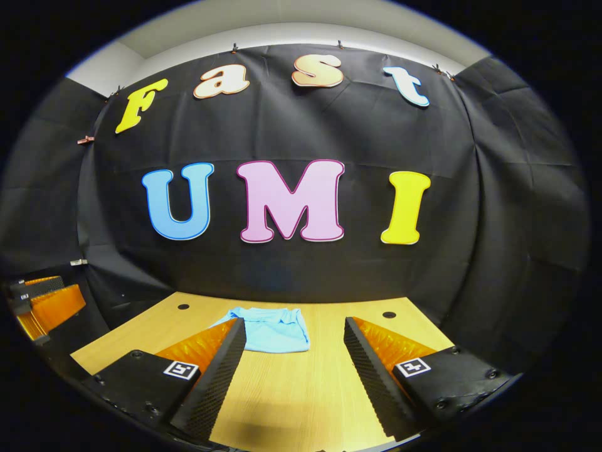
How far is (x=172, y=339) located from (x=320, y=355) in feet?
0.83

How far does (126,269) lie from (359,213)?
0.56m

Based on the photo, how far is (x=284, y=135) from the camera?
14.00 inches

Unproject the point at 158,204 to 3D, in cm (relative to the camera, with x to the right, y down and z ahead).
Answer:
(-28.9, -5.3, 33.4)

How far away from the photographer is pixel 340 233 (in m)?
0.39

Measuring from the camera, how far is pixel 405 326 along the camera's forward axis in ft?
0.95

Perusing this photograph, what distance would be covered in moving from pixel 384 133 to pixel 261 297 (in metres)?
0.48

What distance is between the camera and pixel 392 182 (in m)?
0.36

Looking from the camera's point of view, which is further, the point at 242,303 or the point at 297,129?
the point at 242,303

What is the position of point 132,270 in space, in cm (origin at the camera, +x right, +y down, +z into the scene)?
(-40.8, 11.9, 35.0)

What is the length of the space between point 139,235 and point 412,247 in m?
0.60

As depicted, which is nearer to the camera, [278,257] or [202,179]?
[202,179]

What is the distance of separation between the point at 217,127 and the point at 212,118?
2.8 centimetres

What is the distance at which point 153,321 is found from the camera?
0.898 ft

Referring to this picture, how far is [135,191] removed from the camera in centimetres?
30.9

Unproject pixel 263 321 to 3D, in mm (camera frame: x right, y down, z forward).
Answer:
(-73, 210, 347)

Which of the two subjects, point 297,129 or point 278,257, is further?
point 278,257

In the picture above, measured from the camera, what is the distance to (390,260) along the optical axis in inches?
15.93

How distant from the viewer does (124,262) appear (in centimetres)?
33.9

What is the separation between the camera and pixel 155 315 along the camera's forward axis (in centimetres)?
29.5

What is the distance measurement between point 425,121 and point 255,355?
0.61 meters
